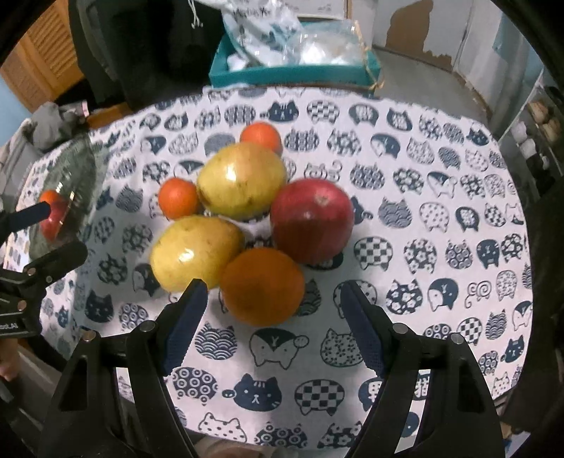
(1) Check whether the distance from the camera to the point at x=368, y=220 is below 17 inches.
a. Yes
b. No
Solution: a.
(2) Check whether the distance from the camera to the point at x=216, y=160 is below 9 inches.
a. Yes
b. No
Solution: a.
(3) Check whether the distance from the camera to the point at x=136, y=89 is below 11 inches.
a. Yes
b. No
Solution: b.
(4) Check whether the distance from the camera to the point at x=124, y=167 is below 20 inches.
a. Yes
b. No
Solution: a.
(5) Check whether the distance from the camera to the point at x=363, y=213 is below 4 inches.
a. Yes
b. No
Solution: b.
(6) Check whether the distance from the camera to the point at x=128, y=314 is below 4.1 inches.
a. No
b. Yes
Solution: a.
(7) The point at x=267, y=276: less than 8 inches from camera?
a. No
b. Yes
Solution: b.
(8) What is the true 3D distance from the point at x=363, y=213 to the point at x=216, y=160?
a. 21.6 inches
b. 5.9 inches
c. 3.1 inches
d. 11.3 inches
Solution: b.
